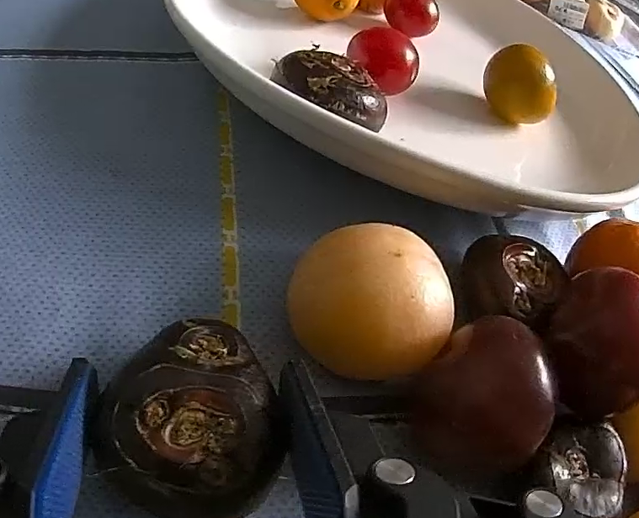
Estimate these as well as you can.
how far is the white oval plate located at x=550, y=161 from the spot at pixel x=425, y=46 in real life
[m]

roughly 0.096m

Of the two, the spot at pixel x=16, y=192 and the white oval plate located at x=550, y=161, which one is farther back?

That would be the white oval plate located at x=550, y=161.

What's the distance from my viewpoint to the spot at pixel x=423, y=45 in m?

0.272m or so.

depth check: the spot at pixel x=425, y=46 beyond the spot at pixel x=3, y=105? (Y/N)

Y

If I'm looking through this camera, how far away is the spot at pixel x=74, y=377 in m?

Depth: 0.103m.

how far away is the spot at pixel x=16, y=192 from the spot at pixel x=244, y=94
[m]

My estimate is 0.083m.

